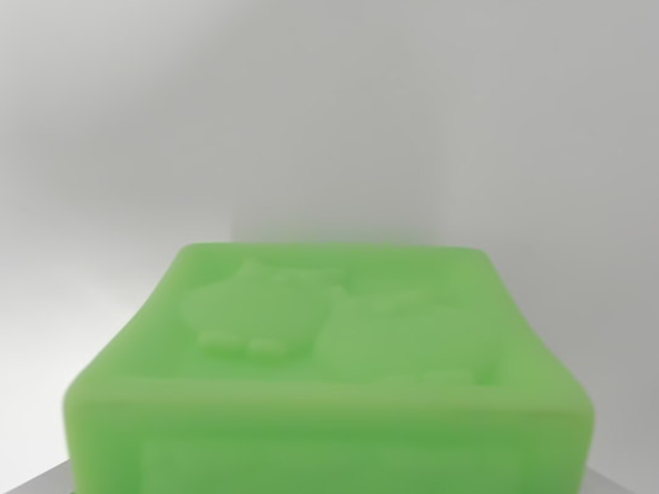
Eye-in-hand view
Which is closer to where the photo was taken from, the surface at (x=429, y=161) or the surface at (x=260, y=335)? The surface at (x=260, y=335)
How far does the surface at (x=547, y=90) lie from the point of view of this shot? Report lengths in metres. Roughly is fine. About 0.11 m
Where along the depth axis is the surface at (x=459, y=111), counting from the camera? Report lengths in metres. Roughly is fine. About 0.12 m
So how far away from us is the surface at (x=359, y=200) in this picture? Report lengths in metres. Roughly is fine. About 0.12 m
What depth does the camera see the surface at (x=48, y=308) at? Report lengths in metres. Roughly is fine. About 0.13 m
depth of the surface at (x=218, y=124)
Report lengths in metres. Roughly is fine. About 0.12 m
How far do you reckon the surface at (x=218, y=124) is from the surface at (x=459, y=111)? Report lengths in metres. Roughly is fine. About 0.04 m
